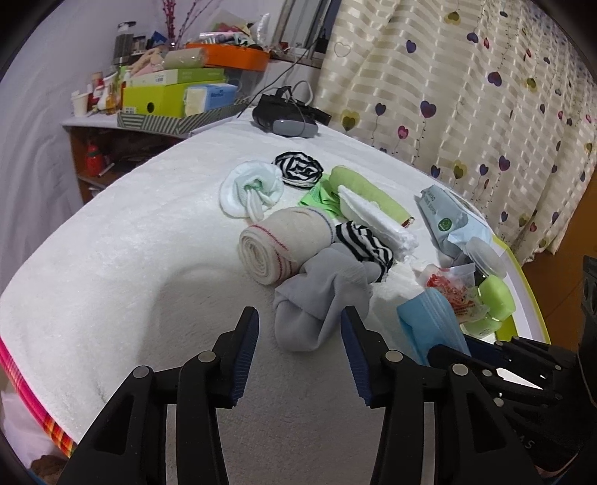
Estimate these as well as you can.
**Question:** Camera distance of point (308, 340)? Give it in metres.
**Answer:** 0.129 m.

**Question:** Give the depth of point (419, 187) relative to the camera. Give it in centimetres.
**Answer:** 46.7 cm.

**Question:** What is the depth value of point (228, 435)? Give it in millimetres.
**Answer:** 94 mm.

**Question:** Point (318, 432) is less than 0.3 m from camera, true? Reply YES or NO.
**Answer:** YES.

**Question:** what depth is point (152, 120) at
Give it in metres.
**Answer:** 0.349 m.

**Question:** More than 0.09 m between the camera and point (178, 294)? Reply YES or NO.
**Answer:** YES.

